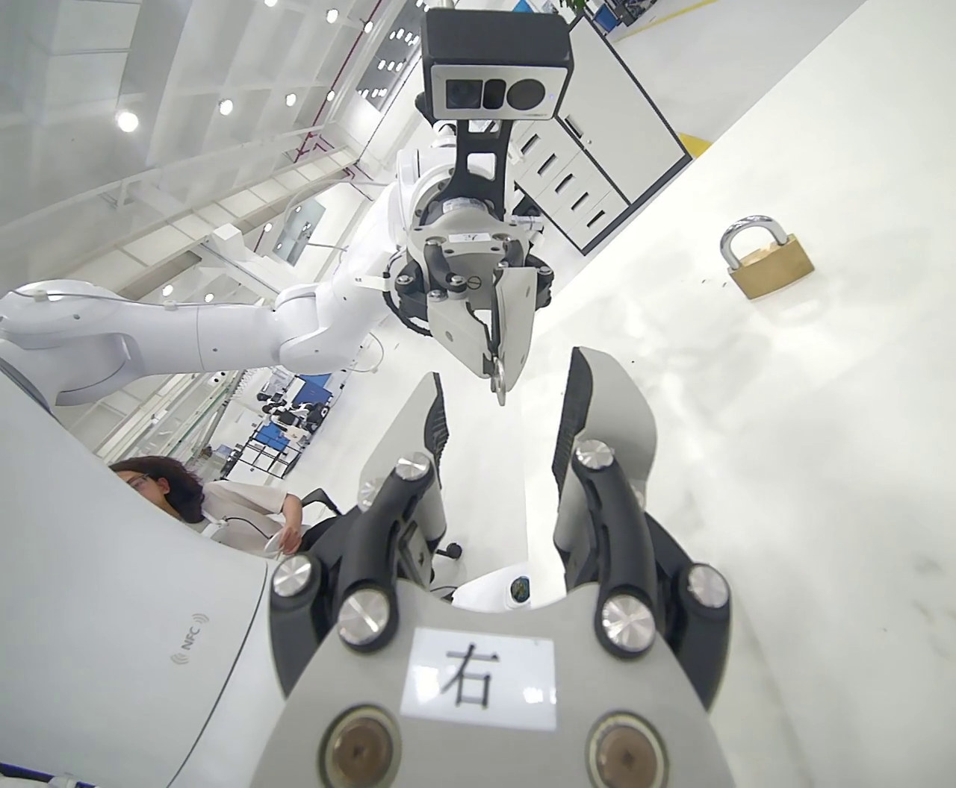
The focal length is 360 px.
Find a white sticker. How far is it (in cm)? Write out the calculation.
Location: (463, 677)
Edges: (407, 672), (555, 686)
Apparent size = sqrt((555 - 407)^2 + (686 - 672)^2) = 149 px
Actual size ≈ 2.2 cm
Distance from the camera = focal length * actual size / apparent size = 360 * 2.2 / 149 = 5.3 cm
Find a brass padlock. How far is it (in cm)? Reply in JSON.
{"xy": [768, 269], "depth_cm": 24.1}
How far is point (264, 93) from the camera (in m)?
4.12
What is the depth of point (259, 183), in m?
4.83
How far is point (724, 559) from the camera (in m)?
0.19
